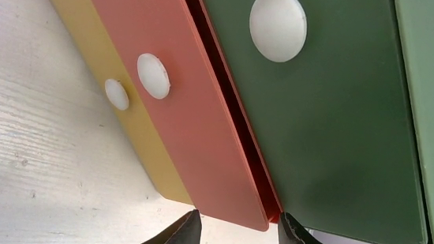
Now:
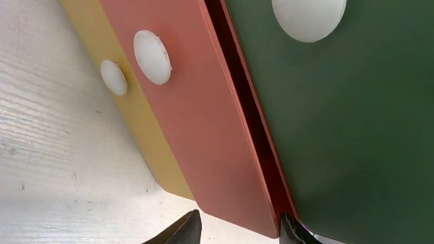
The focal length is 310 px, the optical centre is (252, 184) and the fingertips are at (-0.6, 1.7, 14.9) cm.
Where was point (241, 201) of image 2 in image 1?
[232, 199]
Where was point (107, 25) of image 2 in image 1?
[111, 48]
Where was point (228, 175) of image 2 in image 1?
[220, 176]
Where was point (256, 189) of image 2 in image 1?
[247, 189]
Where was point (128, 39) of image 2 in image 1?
[131, 60]
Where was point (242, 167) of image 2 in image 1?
[235, 171]
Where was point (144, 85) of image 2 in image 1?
[145, 100]
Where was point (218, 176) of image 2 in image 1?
[211, 178]
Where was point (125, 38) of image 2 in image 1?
[128, 60]
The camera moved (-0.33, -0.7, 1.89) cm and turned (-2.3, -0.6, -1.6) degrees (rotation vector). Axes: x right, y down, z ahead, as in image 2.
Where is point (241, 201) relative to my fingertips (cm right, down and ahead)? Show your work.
In image 1: (232, 199)
Lens distortion: small
With the camera's turn undone = (232, 199) rotated by (2.3, 0.6, 1.6) degrees = (235, 186)
Parallax in y = 186 − 201 = -15 px
Pixels from centre = 186 − 184 = 2 px
Depth = (focal length × move down − pixels from centre × move ahead) ÷ parallax = (310 × (-0.7) − 2 × 1.89) ÷ (-15) = (-217 − 3.78) ÷ (-15) = -220.78 ÷ (-15) = 14.7 cm
Right of the camera = (x − centre x) × depth ÷ focal length = (241 − 252) × 14.7 ÷ 310 = -0.5 cm
Down from the camera = (y − centre y) × depth ÷ focal length = (201 − 184) × 14.7 ÷ 310 = 0.8 cm
From the fingertips = (right, down, depth) − fingertips = (-0.5, 0.8, 14.7) − (-0.6, 1.7, 14.9) = (0.1, -0.9, -0.2) cm
Between the fingers? maybe
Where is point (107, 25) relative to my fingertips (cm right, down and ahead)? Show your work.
In image 1: (111, 48)
Lens distortion: small
With the camera's turn undone = (111, 48) rotated by (2.3, 0.6, 1.6) degrees = (116, 30)
Parallax in x = 116 − 107 = 9 px, too small to triangulate
Estimated depth ≈ 15.8 cm
Right of the camera = (x − centre x) × depth ÷ focal length = (107 − 252) × 15.8 ÷ 310 = -7.4 cm
Down from the camera = (y − centre y) × depth ÷ focal length = (25 − 184) × 15.8 ÷ 310 = -8.1 cm
From the fingertips = (right, down, depth) − fingertips = (-7.4, -8.1, 15.8) − (-0.6, 1.7, 14.9) = (-6.8, -9.8, 0.9) cm
Between the fingers? no
